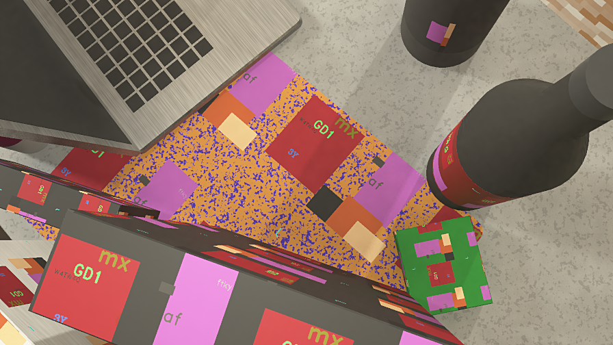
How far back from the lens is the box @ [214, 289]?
23.3 cm

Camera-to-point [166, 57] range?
53.9 cm

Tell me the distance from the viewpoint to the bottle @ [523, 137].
28.1 cm

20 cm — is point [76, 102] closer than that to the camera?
no

